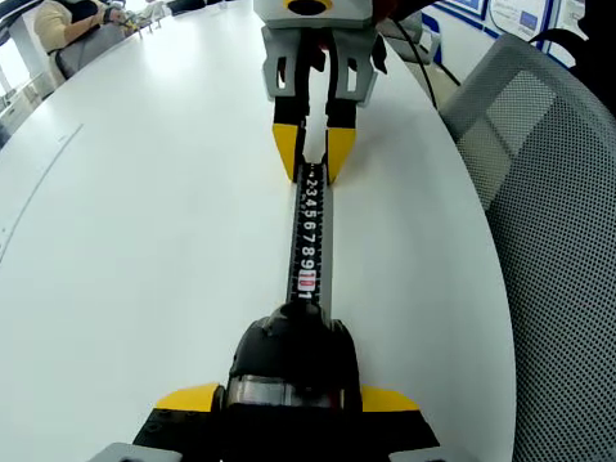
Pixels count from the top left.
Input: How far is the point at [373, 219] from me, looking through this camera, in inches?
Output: 8.3 inches
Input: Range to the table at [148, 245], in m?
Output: 0.200 metres
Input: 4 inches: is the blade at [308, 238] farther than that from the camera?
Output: Yep
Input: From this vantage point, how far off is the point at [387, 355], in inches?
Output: 6.0 inches
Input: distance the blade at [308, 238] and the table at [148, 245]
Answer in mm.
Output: 133 millimetres
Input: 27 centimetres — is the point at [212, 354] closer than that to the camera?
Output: Yep
